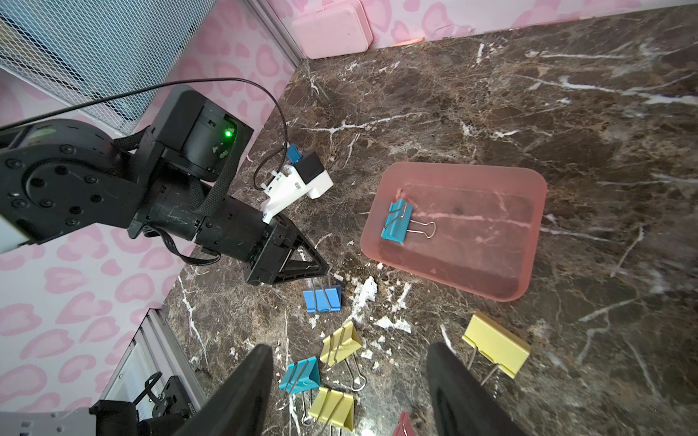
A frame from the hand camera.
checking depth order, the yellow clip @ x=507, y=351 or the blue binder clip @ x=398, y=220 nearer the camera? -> yellow clip
